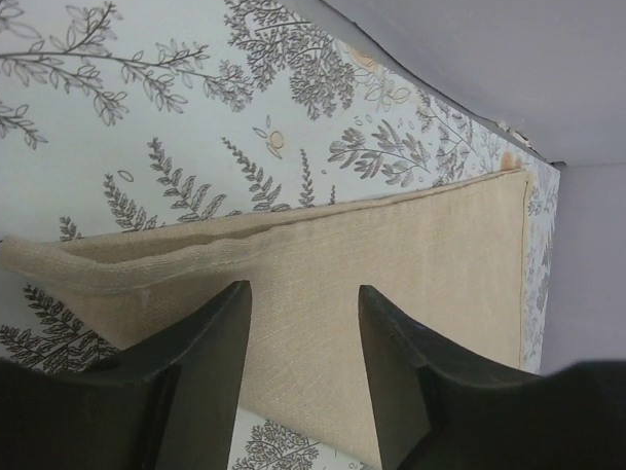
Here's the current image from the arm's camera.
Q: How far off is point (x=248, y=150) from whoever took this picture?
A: 16.2 centimeters
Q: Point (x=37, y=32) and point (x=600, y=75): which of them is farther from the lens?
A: point (x=600, y=75)
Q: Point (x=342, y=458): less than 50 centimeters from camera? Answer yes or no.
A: yes
